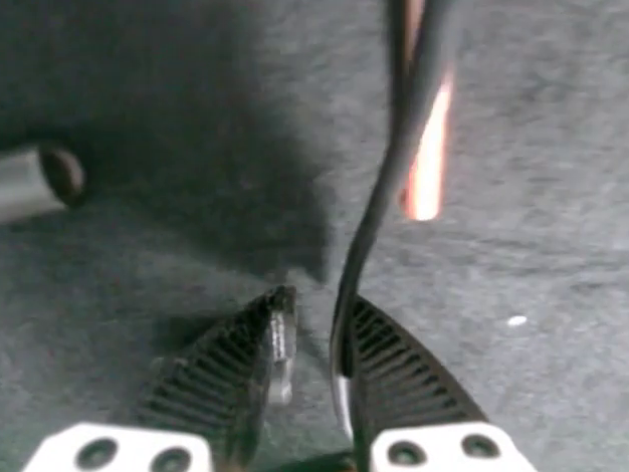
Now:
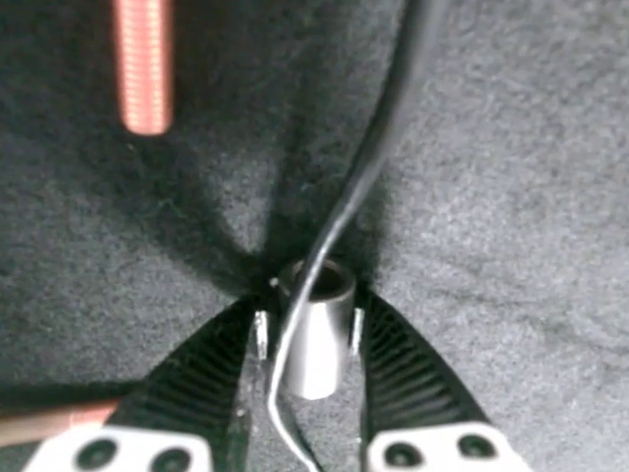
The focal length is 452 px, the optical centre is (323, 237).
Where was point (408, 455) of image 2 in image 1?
on the gripper
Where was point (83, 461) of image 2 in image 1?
on the gripper
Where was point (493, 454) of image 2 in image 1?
on the gripper
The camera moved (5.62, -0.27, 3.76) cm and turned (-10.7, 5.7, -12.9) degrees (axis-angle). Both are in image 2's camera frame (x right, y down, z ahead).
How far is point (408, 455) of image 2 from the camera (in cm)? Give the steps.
Match in image 1: it moves with the camera, so can't triangulate
Estimated depth ≈ 7.6 cm
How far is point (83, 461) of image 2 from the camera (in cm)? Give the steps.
Match in image 1: it moves with the camera, so can't triangulate
Estimated depth ≈ 7.0 cm
